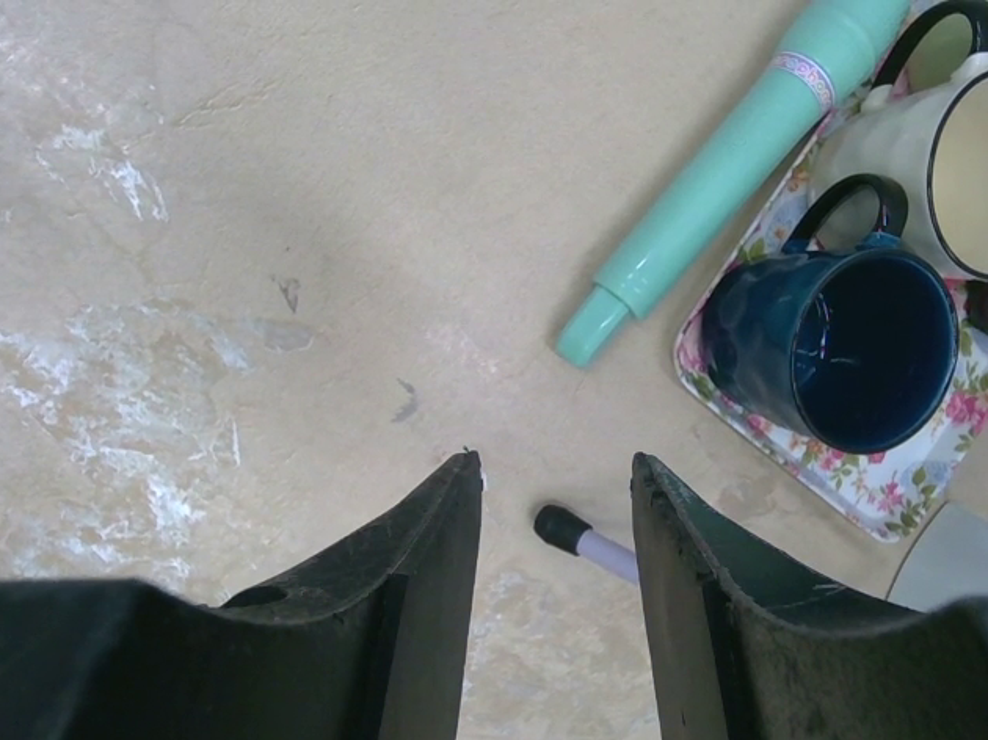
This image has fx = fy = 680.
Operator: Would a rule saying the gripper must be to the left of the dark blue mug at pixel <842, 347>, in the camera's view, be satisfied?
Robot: Yes.
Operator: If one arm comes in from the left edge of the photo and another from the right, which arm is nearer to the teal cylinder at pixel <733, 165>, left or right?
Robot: Right.
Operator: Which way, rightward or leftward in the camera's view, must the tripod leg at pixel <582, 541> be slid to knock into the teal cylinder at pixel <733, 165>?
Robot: Rightward.
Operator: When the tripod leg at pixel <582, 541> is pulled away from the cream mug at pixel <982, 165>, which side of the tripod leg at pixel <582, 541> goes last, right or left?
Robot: Right.
